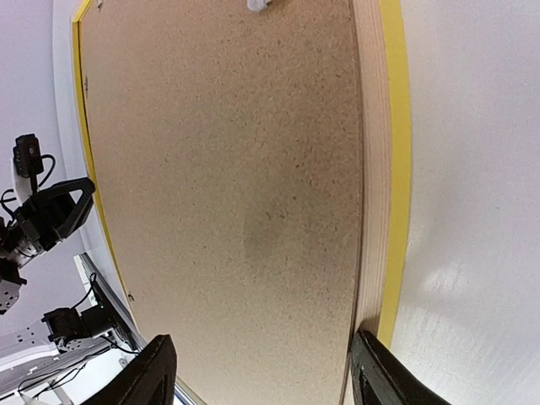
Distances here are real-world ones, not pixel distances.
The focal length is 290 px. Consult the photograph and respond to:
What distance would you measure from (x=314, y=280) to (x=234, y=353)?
0.356ft

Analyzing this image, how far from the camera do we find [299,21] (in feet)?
0.27

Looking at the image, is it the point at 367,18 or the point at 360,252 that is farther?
the point at 360,252

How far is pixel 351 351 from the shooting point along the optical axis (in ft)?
0.32

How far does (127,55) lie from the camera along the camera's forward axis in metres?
0.17

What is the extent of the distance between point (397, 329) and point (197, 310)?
0.465 feet

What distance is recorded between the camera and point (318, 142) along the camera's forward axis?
91mm

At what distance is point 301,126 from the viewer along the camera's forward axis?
0.09 metres

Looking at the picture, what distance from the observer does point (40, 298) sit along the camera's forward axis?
22.01 inches

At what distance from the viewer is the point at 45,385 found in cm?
57.4

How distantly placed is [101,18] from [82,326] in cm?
55.0

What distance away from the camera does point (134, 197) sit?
22.0 cm

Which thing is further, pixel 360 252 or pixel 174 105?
pixel 174 105

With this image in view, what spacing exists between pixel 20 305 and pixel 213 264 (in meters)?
0.71

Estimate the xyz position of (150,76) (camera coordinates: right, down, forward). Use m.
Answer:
(-0.068, -0.076, 0.154)

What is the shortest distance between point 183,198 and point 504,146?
0.15 metres

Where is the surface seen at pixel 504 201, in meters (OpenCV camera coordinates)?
(0.069, -0.001, 0.064)

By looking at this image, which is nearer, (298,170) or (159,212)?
(298,170)

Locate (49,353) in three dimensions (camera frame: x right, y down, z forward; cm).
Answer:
(-42.5, 29.9, 41.1)

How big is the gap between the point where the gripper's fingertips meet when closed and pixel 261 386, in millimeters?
104

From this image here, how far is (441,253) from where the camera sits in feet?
0.27

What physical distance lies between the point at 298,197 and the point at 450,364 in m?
0.09

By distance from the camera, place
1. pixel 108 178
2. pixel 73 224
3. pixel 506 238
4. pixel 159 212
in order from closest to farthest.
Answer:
1. pixel 506 238
2. pixel 159 212
3. pixel 108 178
4. pixel 73 224

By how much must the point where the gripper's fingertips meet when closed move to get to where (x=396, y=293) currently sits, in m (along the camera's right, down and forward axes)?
(0.050, -0.018, 0.004)

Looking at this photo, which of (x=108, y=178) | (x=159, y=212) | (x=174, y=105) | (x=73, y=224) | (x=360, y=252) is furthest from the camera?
(x=73, y=224)

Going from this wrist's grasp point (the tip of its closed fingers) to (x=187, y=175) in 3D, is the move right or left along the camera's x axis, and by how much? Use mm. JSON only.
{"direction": "left", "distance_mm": 40}

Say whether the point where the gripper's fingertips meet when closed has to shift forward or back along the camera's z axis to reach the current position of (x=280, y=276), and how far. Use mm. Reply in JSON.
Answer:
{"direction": "forward", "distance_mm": 30}
